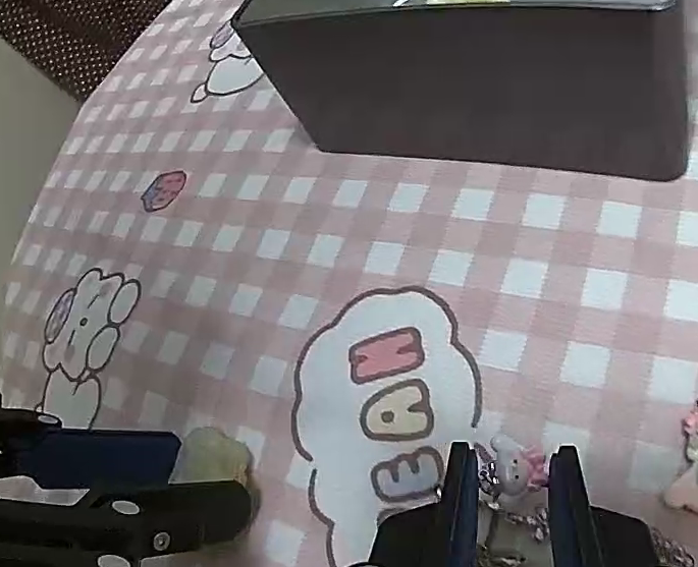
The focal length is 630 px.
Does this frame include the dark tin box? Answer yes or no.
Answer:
yes
